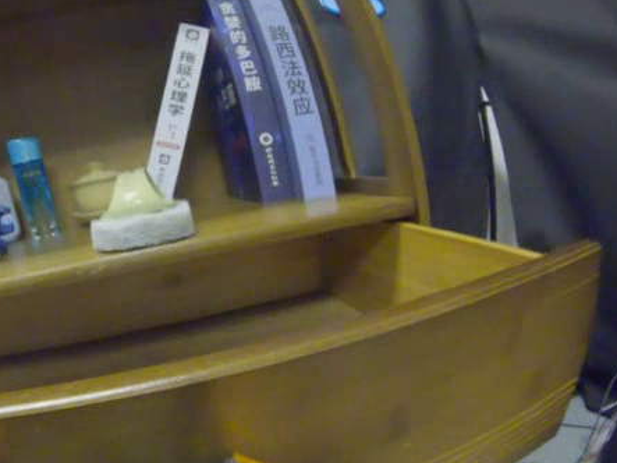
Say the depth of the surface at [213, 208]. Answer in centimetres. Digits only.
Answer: 46.3
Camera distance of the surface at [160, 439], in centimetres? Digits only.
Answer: 12.2
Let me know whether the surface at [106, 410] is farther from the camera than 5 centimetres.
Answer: yes
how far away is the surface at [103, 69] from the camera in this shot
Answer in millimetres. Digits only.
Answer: 564
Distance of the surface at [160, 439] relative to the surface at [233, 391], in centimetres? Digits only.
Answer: 2.9
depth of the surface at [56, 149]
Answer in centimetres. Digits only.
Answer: 54.3
